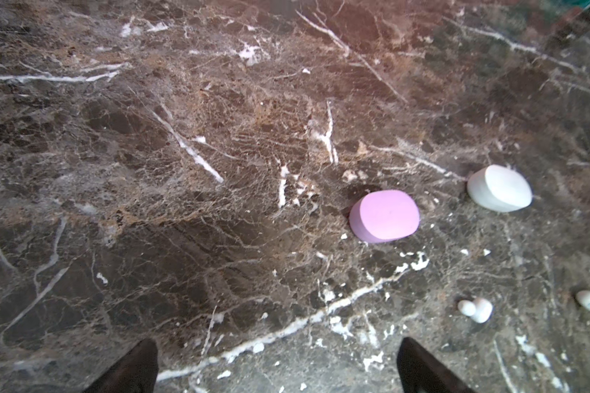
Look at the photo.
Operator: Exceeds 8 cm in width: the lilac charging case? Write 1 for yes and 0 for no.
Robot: 0
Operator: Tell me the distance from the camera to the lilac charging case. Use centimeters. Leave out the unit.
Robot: 20.9
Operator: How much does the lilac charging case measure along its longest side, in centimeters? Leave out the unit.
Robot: 6.4
